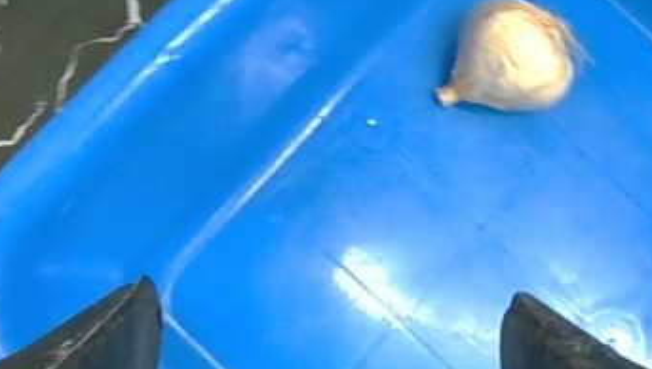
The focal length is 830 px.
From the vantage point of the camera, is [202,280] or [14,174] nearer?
[14,174]

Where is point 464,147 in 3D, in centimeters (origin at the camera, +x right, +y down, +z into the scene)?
(6.0, -1.6, 35.6)

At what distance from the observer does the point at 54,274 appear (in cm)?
25.0

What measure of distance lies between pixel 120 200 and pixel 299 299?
0.103 meters

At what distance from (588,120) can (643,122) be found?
0.025 meters

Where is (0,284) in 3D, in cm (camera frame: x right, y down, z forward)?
(-8.7, 2.7, 22.2)

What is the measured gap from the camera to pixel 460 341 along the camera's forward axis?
0.344m

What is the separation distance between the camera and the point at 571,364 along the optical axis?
10.2 cm

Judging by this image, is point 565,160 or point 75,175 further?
point 565,160

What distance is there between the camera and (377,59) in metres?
0.359

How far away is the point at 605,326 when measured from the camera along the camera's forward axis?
349mm

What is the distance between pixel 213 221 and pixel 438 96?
0.360 ft

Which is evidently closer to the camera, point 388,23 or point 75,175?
point 75,175

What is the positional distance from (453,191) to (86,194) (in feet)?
0.554

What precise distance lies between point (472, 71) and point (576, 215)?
80mm

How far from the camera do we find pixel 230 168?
34.1 centimetres

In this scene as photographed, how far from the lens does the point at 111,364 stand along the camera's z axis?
119 millimetres

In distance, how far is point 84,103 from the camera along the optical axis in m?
0.224

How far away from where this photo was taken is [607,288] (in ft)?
1.153

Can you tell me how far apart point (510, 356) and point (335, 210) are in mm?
214

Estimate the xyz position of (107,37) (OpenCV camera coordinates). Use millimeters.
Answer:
(-93, -63, 354)
